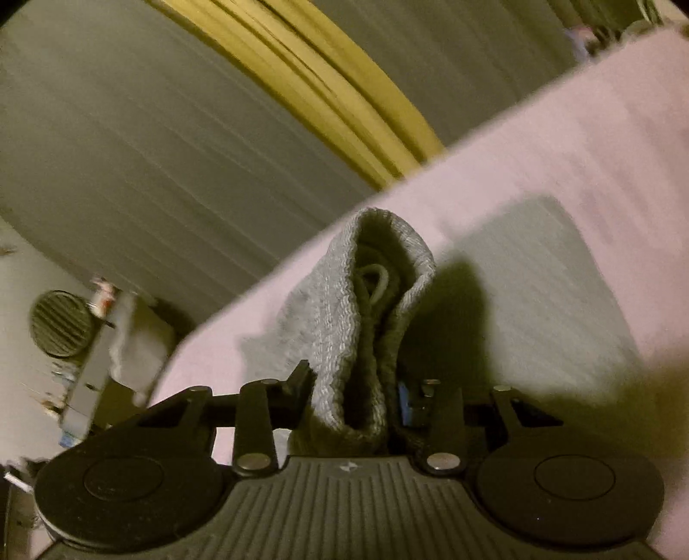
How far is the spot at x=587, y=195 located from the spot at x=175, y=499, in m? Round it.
0.34 metres
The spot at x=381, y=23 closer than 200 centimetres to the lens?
yep
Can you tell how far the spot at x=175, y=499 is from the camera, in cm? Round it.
4 centimetres
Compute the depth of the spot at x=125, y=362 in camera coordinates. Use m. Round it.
1.22 metres
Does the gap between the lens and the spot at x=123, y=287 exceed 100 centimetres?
yep
